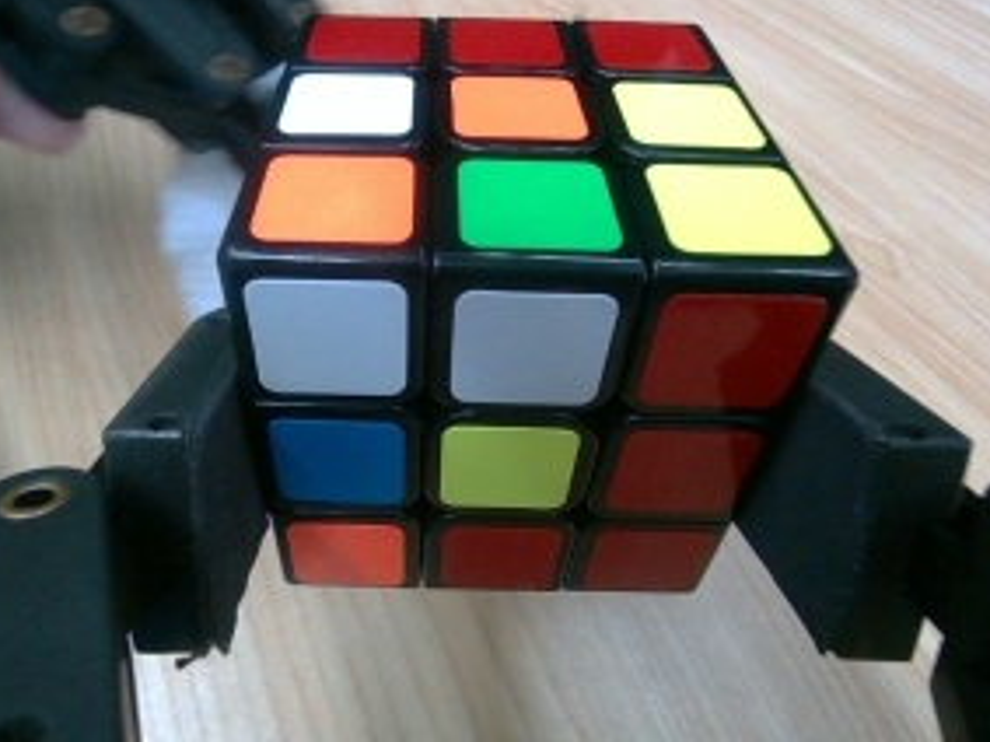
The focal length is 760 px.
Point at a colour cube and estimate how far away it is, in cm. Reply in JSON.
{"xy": [540, 278], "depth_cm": 6.0}
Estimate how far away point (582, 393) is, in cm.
6.8
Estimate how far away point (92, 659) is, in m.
0.044
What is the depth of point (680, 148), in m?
0.071
